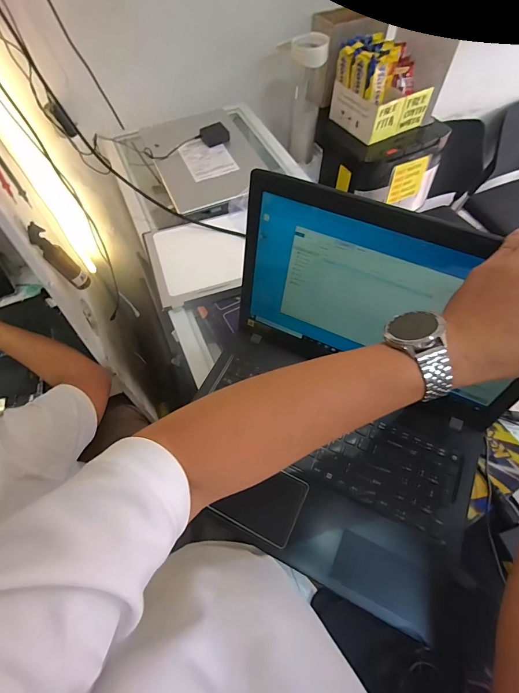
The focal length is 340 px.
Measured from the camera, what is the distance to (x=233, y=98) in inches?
40.96

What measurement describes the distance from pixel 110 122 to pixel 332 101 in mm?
599

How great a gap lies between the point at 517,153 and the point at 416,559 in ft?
6.30

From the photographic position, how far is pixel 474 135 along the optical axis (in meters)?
1.50

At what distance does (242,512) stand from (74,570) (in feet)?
0.90

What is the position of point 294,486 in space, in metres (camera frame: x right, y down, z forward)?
(0.045, 0.179, 0.438)

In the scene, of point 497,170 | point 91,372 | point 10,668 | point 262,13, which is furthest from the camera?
point 497,170

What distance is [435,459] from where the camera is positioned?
0.45 metres

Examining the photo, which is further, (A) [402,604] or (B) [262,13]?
(B) [262,13]

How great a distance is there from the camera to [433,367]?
0.27 m

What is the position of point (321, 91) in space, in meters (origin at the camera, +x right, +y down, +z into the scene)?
(0.174, -0.720, 0.969)

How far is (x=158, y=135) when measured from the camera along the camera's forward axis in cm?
83.4

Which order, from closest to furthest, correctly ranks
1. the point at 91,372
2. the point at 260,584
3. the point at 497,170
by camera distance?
the point at 260,584
the point at 91,372
the point at 497,170

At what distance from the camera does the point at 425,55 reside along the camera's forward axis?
3.011ft

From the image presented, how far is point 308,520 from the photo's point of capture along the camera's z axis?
16.59 inches

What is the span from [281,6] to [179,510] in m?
1.24

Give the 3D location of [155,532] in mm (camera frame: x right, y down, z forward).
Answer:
(-63, 113, 209)

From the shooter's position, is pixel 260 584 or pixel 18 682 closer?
pixel 18 682

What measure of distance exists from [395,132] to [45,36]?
86.6 cm

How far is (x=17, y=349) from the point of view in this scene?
77.3cm

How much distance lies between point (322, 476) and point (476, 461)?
0.672 feet

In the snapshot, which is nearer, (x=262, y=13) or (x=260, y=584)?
(x=260, y=584)

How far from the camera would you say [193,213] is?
0.70m
